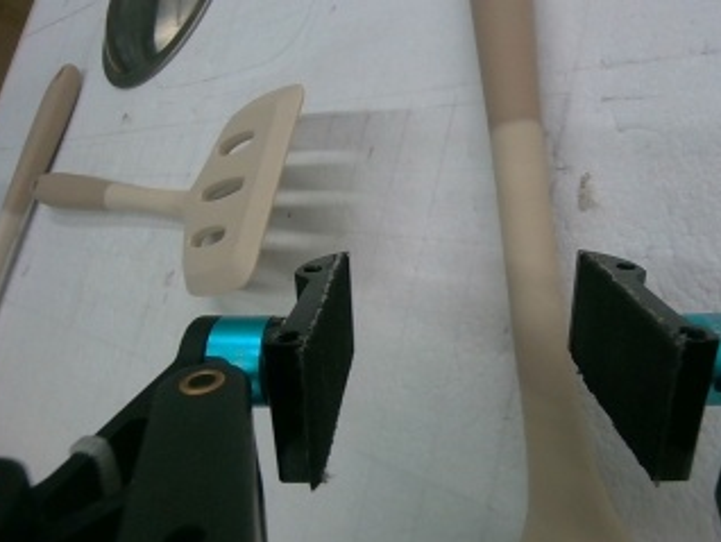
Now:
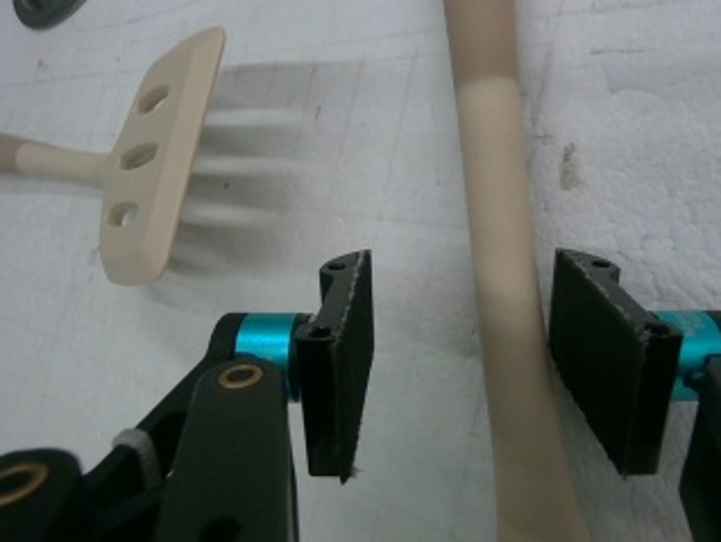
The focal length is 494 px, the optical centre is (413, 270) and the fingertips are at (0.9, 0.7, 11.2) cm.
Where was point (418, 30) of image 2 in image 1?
[456, 84]
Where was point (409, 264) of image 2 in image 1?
[450, 276]
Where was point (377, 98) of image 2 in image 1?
[422, 139]
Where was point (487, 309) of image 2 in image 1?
[516, 312]
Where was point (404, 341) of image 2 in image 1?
[446, 341]
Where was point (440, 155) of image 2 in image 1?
[476, 185]
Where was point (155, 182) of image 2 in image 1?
[243, 208]
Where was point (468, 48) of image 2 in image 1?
[499, 97]
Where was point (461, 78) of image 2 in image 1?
[493, 121]
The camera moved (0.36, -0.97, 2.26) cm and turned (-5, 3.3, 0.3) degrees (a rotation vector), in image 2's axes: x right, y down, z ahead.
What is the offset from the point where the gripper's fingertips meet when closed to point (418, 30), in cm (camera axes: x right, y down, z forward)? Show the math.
Match in image 1: (456, 84)
Lens distortion: small
Corrected for the turn = (456, 84) rotated by (5, -3.3, -0.3) degrees = (427, 34)
Parallax in x = 427 - 418 = 9 px, too small to triangulate
Depth by eye ≈ 14.1 cm
Right of the camera = (x - centre x) * depth / focal length = (418 - 413) * 14.1 / 494 = 0.1 cm
Down from the camera = (y - centre y) * depth / focal length = (30 - 270) * 14.1 / 494 = -6.9 cm
From the fingertips = (right, down, depth) - fingertips = (0.1, -6.9, 14.1) - (0.9, 0.7, 11.2) = (-0.8, -7.6, 2.9) cm
Is that point where the fingertips would close? no
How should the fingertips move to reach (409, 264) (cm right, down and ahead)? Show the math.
Match in image 1: (450, 276)
Lens distortion: small
Corrected for the turn = (450, 276) rotated by (5, -3.3, -0.3) degrees = (421, 233)
Parallax in y = 233 - 264 = -31 px
Pixels from centre = 233 - 270 = -37 px
Depth = (focal length * move down - pixels from centre * move ahead) / parallax = (494 * (-0.97) - (-37) * 2.26) / (-31) = (-479.18 - (-83.62)) / (-31) = -395.56 / (-31) = 12.8 cm
Right of the camera = (x - centre x) * depth / focal length = (409 - 413) * 12.8 / 494 = -0.1 cm
Down from the camera = (y - centre y) * depth / focal length = (264 - 270) * 12.8 / 494 = -0.2 cm
From the fingertips = (right, down, depth) - fingertips = (-0.1, -0.2, 12.8) - (0.9, 0.7, 11.2) = (-1.0, -0.9, 1.6) cm
Is that point where the fingertips would close? no
